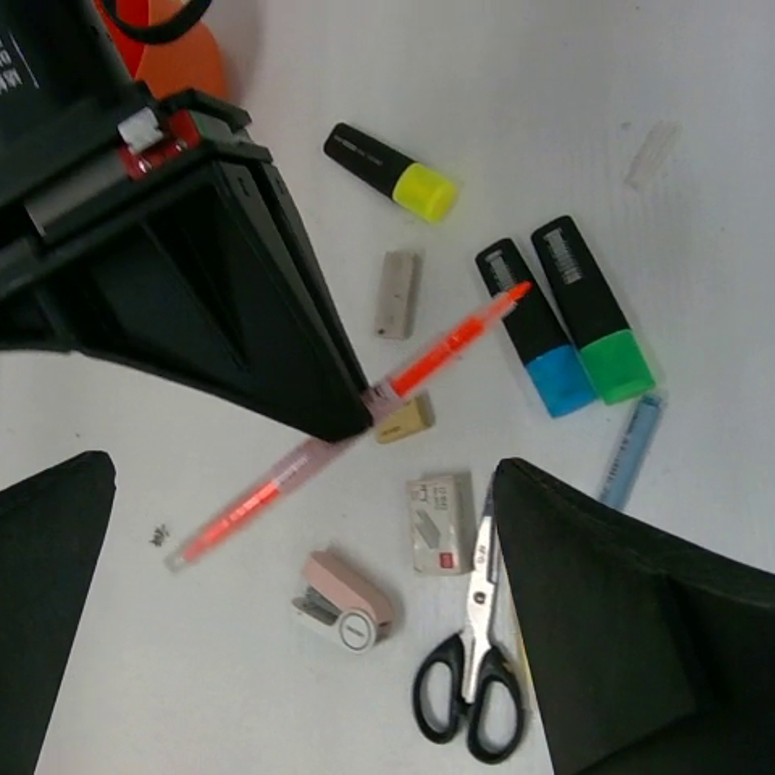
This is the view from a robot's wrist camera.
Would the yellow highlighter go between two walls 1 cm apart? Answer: No
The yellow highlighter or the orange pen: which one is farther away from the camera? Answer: Measured from the camera, the farther of the yellow highlighter and the orange pen is the yellow highlighter.
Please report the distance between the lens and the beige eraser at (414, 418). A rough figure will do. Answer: Relative to the camera, the beige eraser at (414, 418) sits at a depth of 38 cm.
